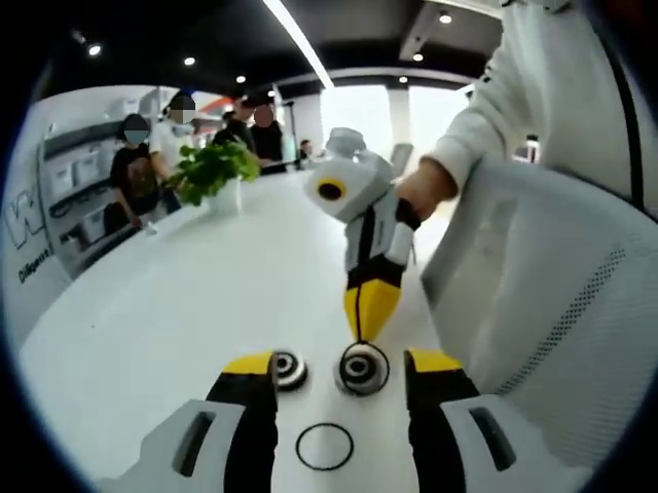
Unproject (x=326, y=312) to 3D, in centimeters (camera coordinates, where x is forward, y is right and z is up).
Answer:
(25.9, -1.1, -7.3)

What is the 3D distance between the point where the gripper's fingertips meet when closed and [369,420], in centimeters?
8.1

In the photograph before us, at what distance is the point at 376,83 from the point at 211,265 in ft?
17.624

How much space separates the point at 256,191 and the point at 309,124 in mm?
4269

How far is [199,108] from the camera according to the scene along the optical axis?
250.5 centimetres

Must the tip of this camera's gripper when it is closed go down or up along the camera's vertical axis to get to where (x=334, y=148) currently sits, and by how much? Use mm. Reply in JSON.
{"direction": "up", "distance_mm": 157}

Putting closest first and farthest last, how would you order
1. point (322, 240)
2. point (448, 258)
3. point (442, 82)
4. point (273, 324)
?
1. point (273, 324)
2. point (448, 258)
3. point (322, 240)
4. point (442, 82)

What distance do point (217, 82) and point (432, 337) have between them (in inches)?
176.62

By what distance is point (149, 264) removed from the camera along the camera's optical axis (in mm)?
432

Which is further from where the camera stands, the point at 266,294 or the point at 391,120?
the point at 391,120

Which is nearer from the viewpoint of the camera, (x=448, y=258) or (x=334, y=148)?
(x=334, y=148)

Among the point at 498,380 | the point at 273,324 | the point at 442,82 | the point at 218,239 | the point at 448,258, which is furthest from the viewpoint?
the point at 442,82

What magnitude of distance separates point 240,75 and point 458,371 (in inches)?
188.53

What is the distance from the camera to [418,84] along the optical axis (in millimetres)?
3714

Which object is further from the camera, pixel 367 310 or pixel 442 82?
pixel 442 82

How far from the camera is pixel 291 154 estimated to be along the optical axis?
6.663 ft

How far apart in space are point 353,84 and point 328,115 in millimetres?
992

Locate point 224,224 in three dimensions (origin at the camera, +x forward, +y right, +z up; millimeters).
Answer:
(645, -363, 92)

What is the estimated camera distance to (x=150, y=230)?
27.41 inches

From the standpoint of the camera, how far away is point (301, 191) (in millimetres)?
957

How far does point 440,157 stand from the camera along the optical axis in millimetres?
234

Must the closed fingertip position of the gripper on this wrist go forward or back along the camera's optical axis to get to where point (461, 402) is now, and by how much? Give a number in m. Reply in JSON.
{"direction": "back", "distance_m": 0.061}

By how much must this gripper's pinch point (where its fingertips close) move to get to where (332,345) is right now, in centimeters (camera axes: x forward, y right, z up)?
(9.6, -0.7, -3.8)

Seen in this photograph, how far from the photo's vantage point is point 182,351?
7.79 inches

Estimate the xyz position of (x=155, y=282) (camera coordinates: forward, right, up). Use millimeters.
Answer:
(345, -382, -65)

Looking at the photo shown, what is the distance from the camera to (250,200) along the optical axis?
0.922 metres

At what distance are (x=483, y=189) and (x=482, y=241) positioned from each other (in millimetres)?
68
